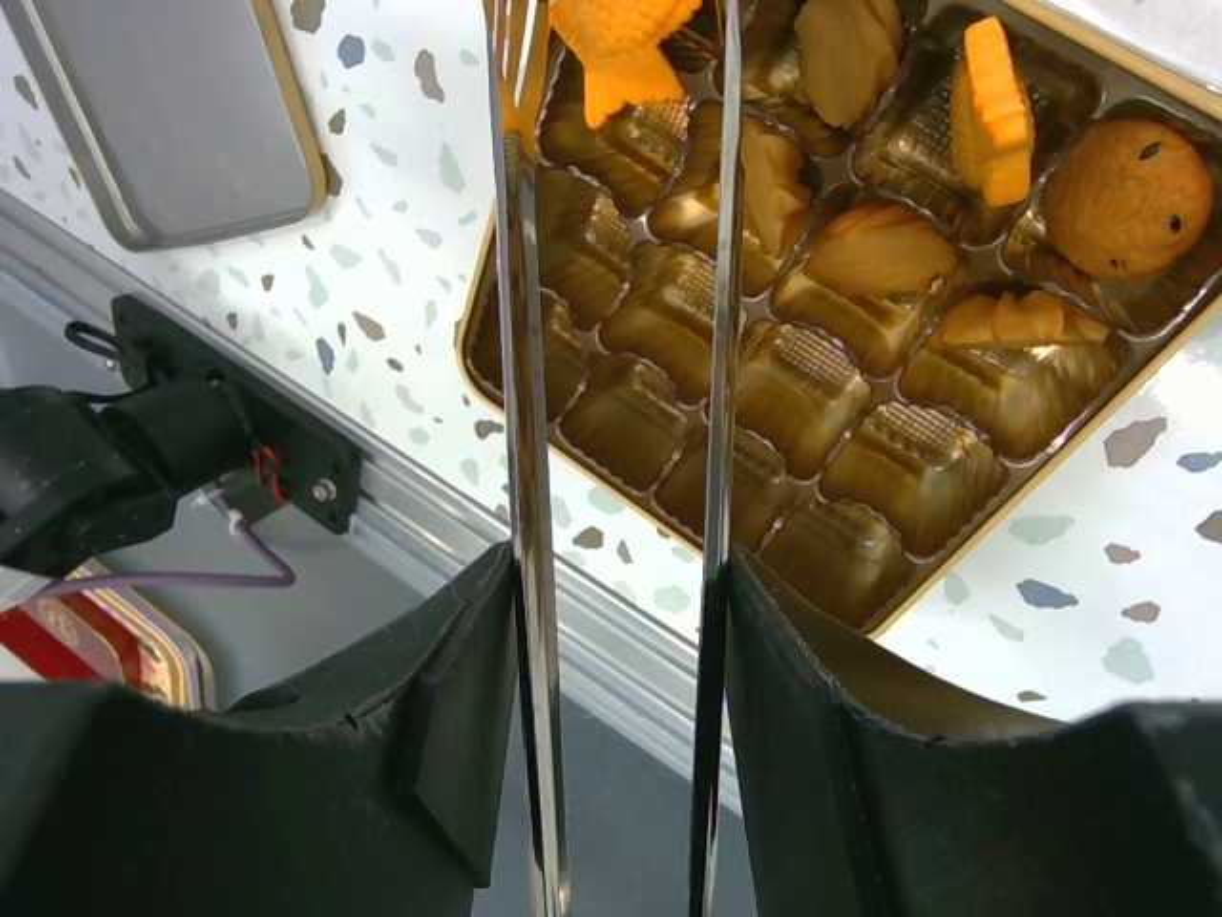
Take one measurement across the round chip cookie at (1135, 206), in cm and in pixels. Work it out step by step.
Real size ≈ 3.7 cm
Edges: (1069, 151), (1186, 250)
Apparent size = √((1186 - 1069)² + (250 - 151)²) = 153 px
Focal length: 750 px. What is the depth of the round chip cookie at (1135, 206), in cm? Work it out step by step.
Distance = focal length × real size / apparent size = 750 × 3.7 / 153 = 18.1 cm
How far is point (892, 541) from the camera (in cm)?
26.5
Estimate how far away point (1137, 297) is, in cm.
18.9
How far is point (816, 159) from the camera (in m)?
0.21
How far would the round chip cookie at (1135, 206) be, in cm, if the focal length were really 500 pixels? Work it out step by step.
Distance = focal length × real size / apparent size = 500 × 3.7 / 153 = 12.1 cm
